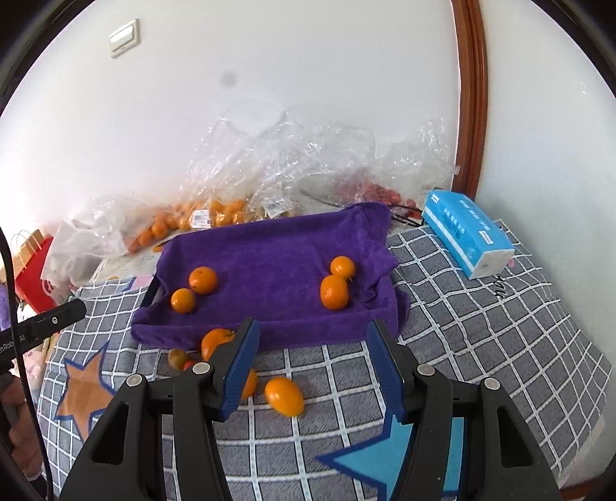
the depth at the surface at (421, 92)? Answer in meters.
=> 0.400 meters
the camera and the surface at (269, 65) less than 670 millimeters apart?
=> yep
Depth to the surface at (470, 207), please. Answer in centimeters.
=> 31.3 centimeters
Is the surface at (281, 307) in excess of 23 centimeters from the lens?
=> yep
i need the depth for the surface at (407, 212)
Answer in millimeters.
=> 420 millimeters
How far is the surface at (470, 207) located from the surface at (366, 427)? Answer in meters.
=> 0.344 meters
